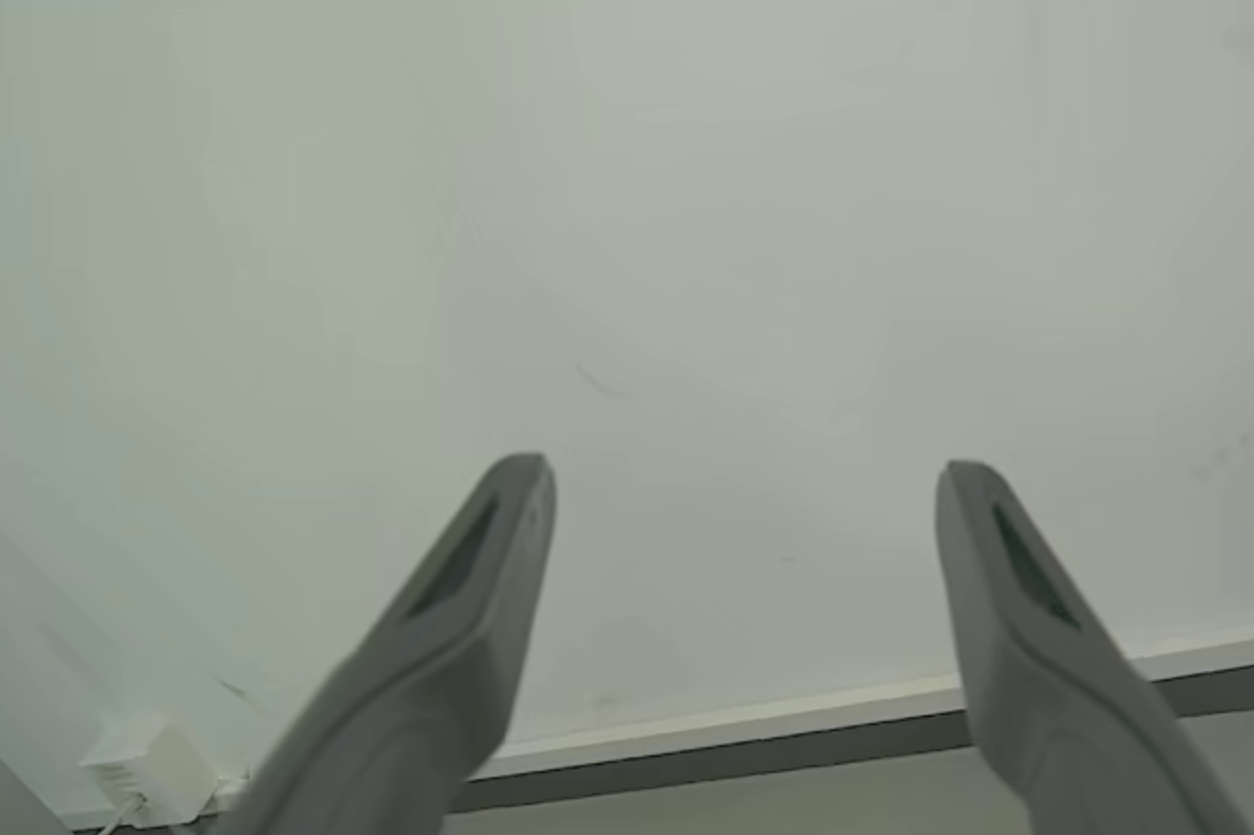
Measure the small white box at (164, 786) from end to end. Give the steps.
Real size ≈ 11.4 cm
Endpoints: (116, 727), (192, 820)
Size in the image = √((192 - 116)² + (820 - 727)²) = 120 px
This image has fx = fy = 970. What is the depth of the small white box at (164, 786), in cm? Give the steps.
Depth = focal length · real size / size in the image = 970 · 11.4 / 120 = 92.2 cm
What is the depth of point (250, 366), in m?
0.687
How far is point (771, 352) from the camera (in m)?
0.608
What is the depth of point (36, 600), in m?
0.865
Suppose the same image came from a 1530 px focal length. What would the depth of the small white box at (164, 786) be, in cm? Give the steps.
Depth = focal length · real size / size in the image = 1530 · 11.4 / 120 = 145.3 cm
